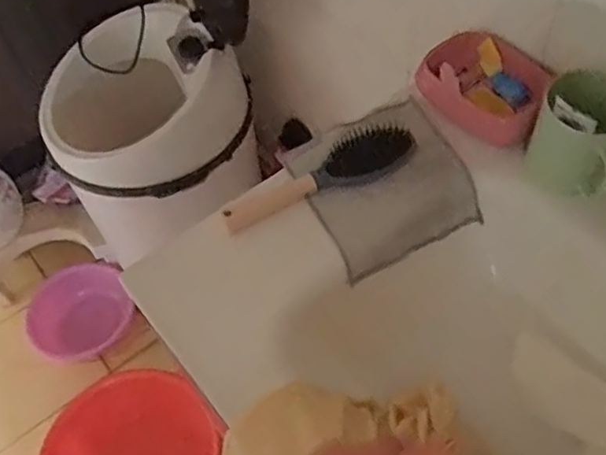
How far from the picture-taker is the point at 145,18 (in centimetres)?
115.3

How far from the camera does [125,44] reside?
1.182m

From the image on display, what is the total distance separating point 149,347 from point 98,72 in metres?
0.632

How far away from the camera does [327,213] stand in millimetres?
652

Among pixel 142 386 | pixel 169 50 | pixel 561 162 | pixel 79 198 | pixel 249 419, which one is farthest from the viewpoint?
pixel 79 198

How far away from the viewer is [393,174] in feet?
2.214

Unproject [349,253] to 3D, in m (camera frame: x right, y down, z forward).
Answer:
(0.049, 0.027, 0.649)

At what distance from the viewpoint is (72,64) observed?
1207mm

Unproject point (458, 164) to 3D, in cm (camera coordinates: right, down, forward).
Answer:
(17.2, -7.0, 67.9)

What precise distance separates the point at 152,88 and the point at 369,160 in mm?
697

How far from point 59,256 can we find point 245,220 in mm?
1042

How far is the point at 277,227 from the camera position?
0.644 m

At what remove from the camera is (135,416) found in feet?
4.394

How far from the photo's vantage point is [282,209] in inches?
25.45

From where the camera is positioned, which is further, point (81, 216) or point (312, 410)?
point (81, 216)

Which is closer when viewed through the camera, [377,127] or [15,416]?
[377,127]

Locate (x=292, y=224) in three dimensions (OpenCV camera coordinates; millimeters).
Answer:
(-11, -3, 646)

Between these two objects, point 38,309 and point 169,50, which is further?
point 38,309

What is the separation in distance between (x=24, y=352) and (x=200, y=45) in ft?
2.852

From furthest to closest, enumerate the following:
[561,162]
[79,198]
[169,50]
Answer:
[79,198], [169,50], [561,162]

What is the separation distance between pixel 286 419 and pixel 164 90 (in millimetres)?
853

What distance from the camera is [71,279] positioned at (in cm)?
152.0

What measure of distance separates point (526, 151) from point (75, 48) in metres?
0.903
